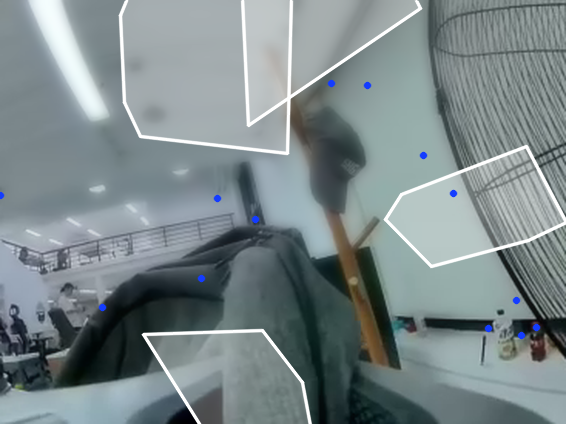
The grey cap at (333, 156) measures 121 millimetres across.
